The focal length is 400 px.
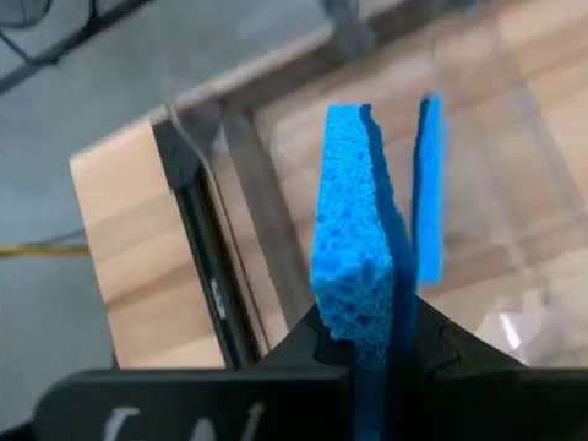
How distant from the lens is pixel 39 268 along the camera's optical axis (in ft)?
5.007

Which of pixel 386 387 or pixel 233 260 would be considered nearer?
pixel 386 387

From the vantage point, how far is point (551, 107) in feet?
0.796

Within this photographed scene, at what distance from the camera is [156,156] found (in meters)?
0.350

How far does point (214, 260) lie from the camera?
30.4 centimetres

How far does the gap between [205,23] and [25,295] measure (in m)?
1.181

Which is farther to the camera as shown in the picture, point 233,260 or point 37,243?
point 37,243

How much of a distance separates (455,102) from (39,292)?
1.657 meters

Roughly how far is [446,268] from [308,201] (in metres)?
0.110

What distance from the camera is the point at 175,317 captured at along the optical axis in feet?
1.096

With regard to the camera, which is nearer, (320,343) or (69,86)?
(320,343)

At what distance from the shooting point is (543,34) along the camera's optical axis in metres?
0.247

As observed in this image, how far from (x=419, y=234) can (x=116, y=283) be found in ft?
0.896

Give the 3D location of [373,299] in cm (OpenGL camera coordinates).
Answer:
(1.3, -1.3, -6.6)

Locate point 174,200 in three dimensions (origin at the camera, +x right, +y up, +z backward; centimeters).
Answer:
(-9.9, 1.7, -34.1)

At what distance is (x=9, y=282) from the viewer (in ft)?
5.174

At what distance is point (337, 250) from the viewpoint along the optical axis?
0.228ft

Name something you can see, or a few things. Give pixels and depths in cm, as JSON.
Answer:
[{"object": "blue sponge", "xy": [353, 259], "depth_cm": 6.7}]
